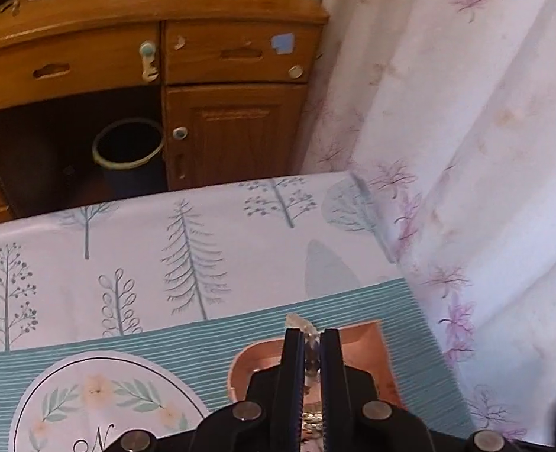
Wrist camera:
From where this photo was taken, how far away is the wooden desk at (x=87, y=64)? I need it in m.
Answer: About 0.638 m from the camera.
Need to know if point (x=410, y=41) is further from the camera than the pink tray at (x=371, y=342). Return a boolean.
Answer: true
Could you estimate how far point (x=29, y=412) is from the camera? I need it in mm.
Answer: The depth is 241 mm.
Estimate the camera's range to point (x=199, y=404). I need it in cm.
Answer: It's roughly 27.9 cm from the lens.
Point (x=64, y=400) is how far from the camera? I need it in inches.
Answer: 10.1 in or so.
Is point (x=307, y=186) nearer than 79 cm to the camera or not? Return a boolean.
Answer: true
